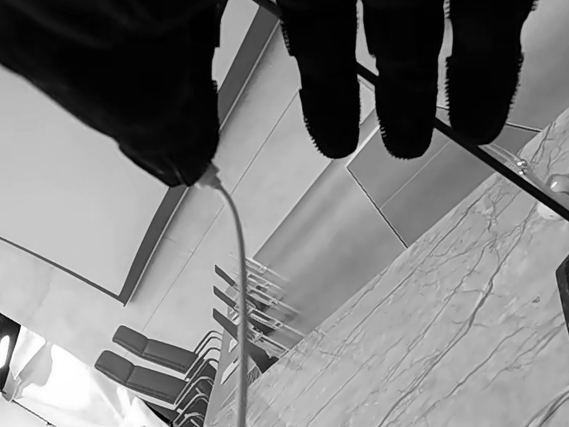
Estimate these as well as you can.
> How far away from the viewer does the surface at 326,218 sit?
61.5 cm
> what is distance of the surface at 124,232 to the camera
82.8 cm
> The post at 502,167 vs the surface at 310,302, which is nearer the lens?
The post at 502,167
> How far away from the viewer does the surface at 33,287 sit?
106.8 cm
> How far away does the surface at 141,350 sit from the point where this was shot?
109.7 cm
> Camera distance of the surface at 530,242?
30.9 cm
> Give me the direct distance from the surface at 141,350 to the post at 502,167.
107.2 cm
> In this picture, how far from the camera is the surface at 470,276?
35.5 cm
